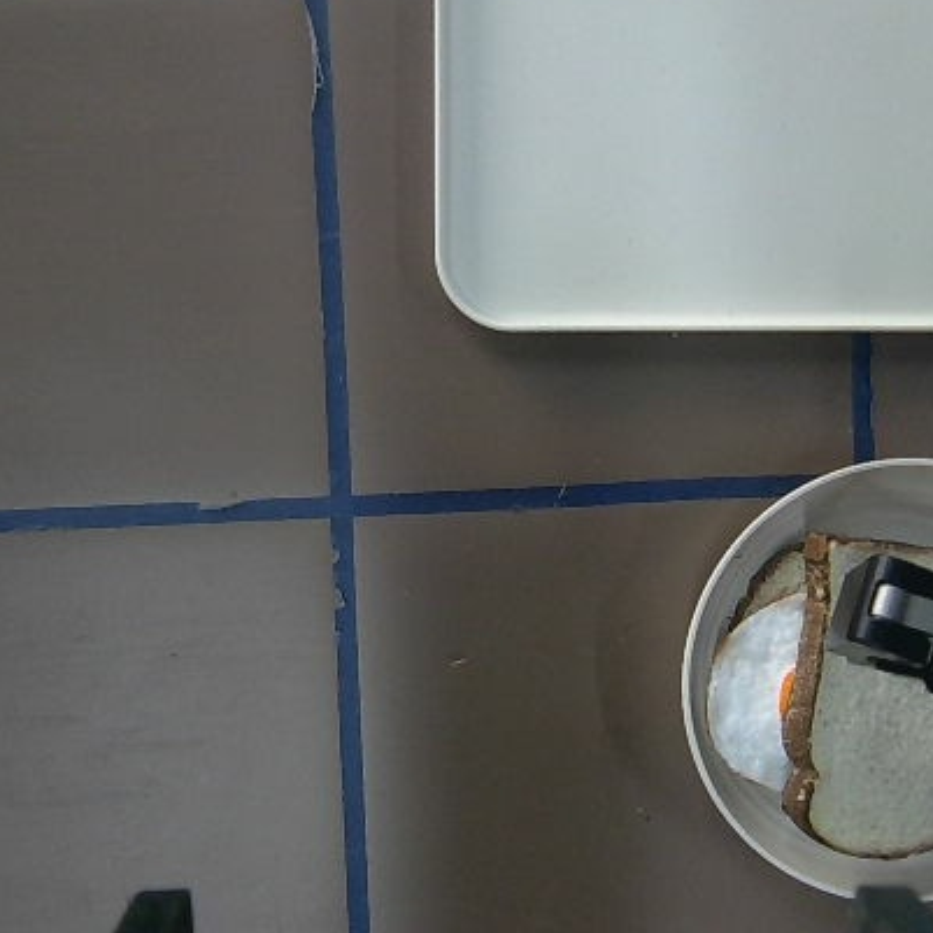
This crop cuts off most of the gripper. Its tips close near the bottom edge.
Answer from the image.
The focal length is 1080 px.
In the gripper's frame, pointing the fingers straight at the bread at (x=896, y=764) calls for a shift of 19.2cm right and 7.8cm down.
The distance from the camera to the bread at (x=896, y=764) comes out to 47.2cm.
